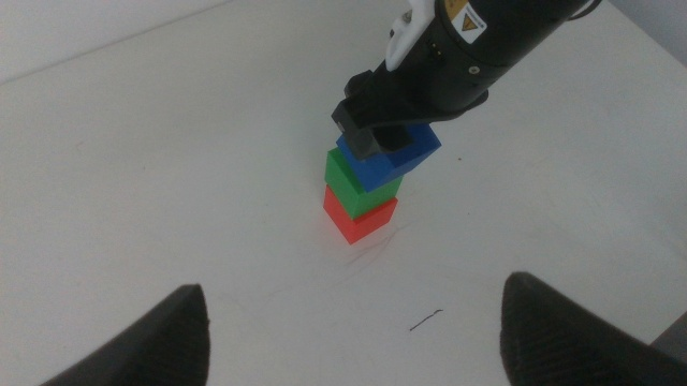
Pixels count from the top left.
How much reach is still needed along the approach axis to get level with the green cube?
roughly 0.280 m
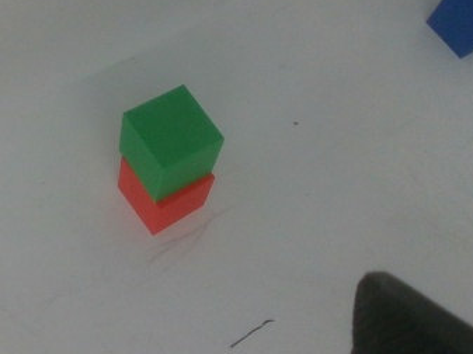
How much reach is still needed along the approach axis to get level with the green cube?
roughly 0.288 m
